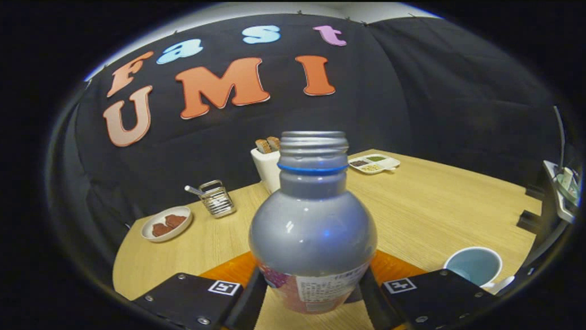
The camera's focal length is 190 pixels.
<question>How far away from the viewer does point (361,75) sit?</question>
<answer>64.1 centimetres</answer>
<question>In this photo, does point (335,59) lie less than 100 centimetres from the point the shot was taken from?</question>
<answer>Yes</answer>
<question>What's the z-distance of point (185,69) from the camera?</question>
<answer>46.6 centimetres</answer>
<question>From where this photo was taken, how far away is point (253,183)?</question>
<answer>65.0 centimetres</answer>
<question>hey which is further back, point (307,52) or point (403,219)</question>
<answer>Point (307,52)</answer>
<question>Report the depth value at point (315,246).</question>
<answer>7.1 centimetres</answer>
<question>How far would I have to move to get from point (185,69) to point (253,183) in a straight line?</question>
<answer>54.0 centimetres</answer>
